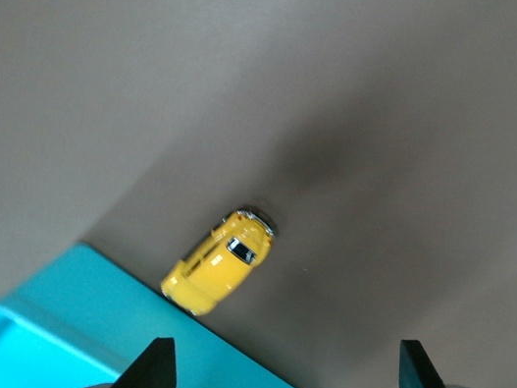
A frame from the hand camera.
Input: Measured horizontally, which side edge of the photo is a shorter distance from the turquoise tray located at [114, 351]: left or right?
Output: left
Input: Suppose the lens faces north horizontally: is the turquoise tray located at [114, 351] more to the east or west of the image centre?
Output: west
